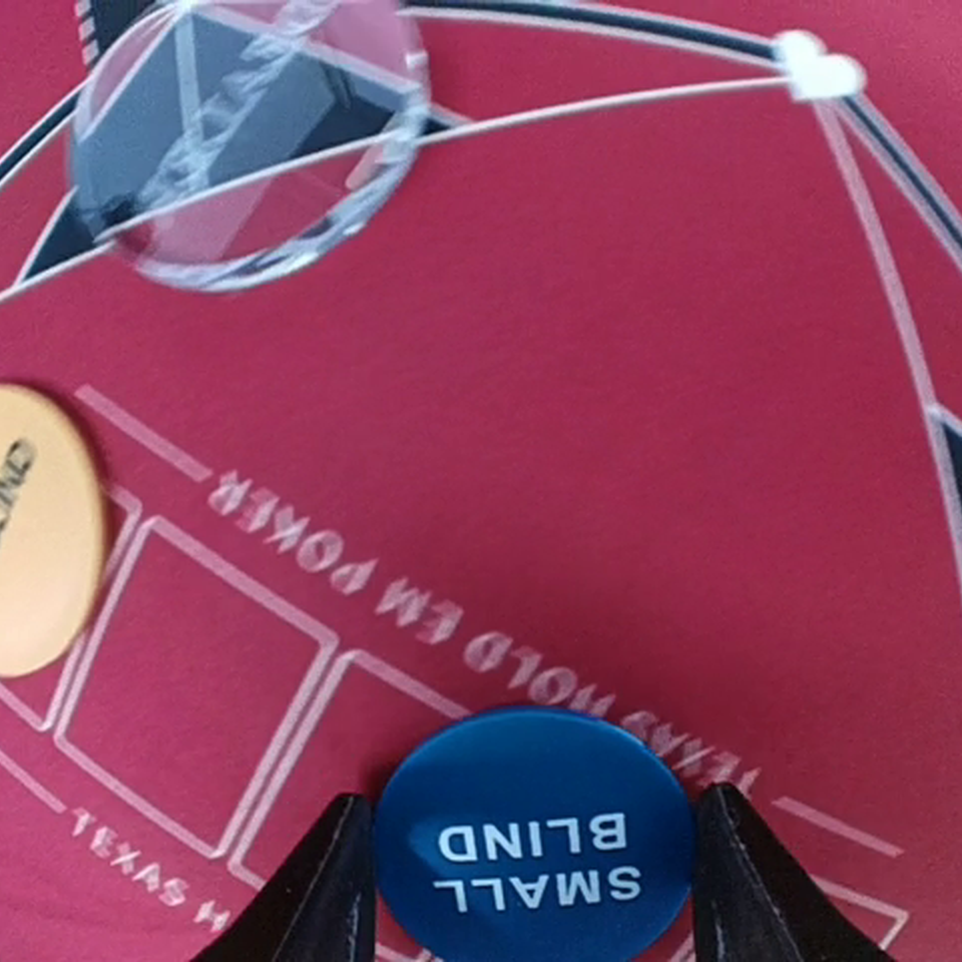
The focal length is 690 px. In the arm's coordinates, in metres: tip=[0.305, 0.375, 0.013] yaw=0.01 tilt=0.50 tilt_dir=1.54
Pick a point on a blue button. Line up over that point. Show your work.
Blue button: pixel (536, 832)
Going straight down, the gripper lands at: (534, 826)
Error right in the image ≈ 0.000 m
Error up in the image ≈ 0.000 m
Image right, in the arm's axes = (cos(yaw), sin(yaw)) = (cos(0.01), sin(0.01)) = (1.000, 0.010)
Image up, in the arm's axes = (-sin(yaw), cos(yaw)) = (-0.010, 1.000)
Move = error right · image right + error up · image up = 0.000 · (1.000, 0.010) + 0.000 · (-0.010, 1.000) = (0.000, 0.000) m
New position = tip + move = (0.305, 0.375) + (0.000, 0.000) = (0.305, 0.375) m
Distance to move = √(0.000² + 0.000²) = 0.000 m
Lined up before moving (within 0.02 m)? 0.000 < 0.02, so yes
